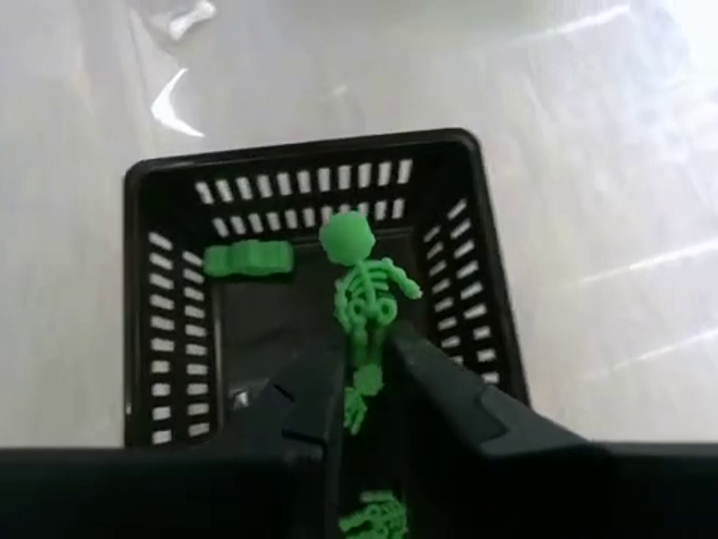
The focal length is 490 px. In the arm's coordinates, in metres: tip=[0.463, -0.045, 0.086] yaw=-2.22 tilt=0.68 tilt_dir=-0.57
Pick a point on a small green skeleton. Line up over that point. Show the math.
Small green skeleton: pixel (383, 509)
Going straight down, the gripper lands at: (368, 377)
Gap right in the picture ≈ 0.004 m
Gap up in the picture ≈ -0.043 m
Picture right, in the arm's axes = (cos(yaw), sin(yaw)) = (cos(-2.22), sin(-2.22)) = (-0.605, -0.797)
Picture up, in the arm's axes = (-sin(yaw), cos(yaw)) = (0.797, -0.605)
Move = gap right × picture right + gap up × picture up = 0.004 × (-0.605, -0.797) + (-0.043) × (0.797, -0.605) = (-0.037, 0.023) m
New position = tip + move = (0.463, -0.045) + (-0.037, 0.023) = (0.426, -0.022) m
Length of the move = √((-0.037)² + 0.023²) = 0.044 m
Lined up already (within 0.02 m)? 0.044 ≥ 0.02, so no
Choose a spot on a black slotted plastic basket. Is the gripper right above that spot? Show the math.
Black slotted plastic basket: pixel (214, 334)
Going straight down, the gripper lands at: (368, 377)
Gap right in the picture ≈ -0.058 m
Gap up in the picture ≈ 0.017 m
Picture right, in the arm's axes = (cos(yaw), sin(yaw)) = (cos(-2.22), sin(-2.22)) = (-0.605, -0.797)
Picture up, in the arm's axes = (-sin(yaw), cos(yaw)) = (0.797, -0.605)
Move = gap right × picture right + gap up × picture up = -0.058 × (-0.605, -0.797) + 0.017 × (0.797, -0.605) = (0.049, 0.036) m
New position = tip + move = (0.463, -0.045) + (0.049, 0.036) = (0.512, -0.009) m
Length of the move = √(0.049² + 0.036²) = 0.061 m
Lined up (within 0.02 m)? 0.061 ≥ 0.02, so no
